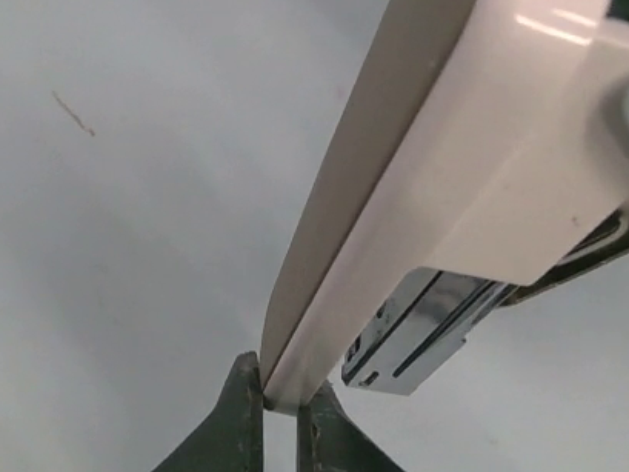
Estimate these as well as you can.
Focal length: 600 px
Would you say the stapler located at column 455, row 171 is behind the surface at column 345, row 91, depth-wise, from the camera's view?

nope

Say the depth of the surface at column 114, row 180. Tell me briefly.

Around 219 mm.

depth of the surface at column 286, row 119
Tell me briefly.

Estimated at 203 mm.

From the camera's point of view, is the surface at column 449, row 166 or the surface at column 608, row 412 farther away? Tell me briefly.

The surface at column 608, row 412 lies farther out.

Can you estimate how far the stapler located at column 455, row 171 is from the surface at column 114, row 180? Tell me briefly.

Roughly 180 mm in a straight line.

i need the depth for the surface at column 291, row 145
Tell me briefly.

About 204 mm.

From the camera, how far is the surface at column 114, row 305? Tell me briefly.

Depth: 226 mm.

